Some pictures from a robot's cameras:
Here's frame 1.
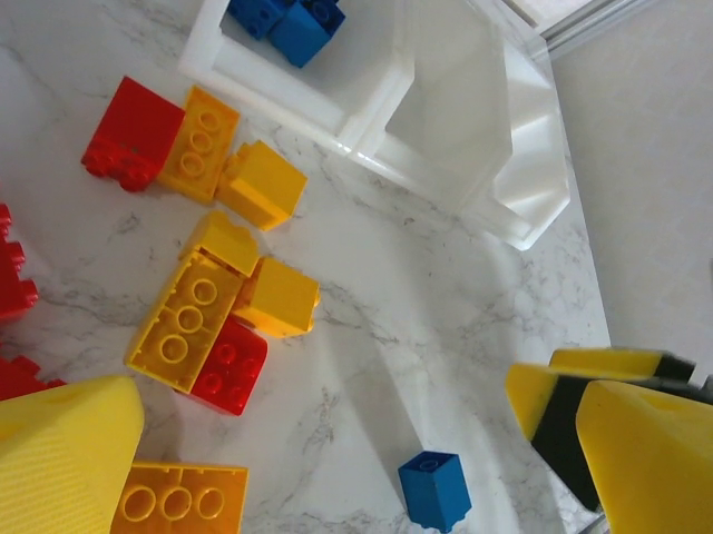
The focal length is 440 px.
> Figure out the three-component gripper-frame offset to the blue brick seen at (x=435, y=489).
Estimate: 0.050 meters to the right, 0.196 meters down and 0.107 meters forward.
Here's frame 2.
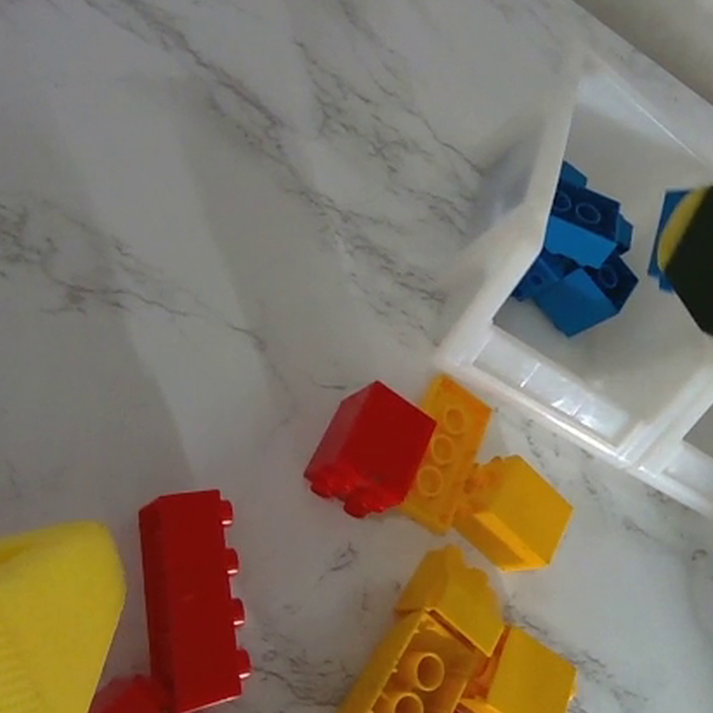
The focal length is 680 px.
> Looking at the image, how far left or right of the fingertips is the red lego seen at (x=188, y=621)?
That's 0.082 meters to the left.
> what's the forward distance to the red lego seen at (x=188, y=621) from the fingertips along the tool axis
0.066 meters.
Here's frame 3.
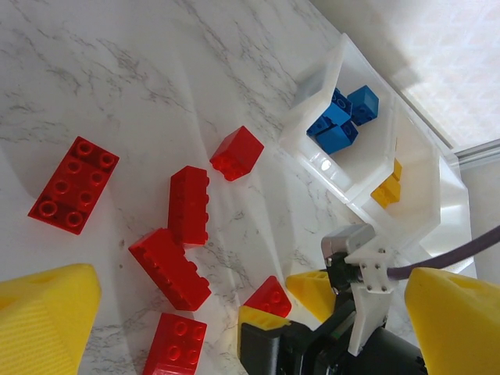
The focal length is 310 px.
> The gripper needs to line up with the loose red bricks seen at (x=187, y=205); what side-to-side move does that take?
0.052 meters to the left.
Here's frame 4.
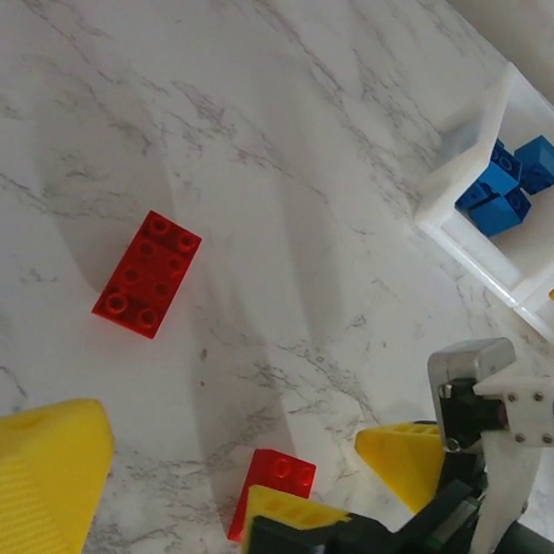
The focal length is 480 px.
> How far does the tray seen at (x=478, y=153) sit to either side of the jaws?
That's 0.096 meters to the right.
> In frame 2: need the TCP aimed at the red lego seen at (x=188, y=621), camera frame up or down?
Go down to aim at the red lego seen at (x=188, y=621).
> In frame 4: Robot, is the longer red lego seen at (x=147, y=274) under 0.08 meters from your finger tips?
no
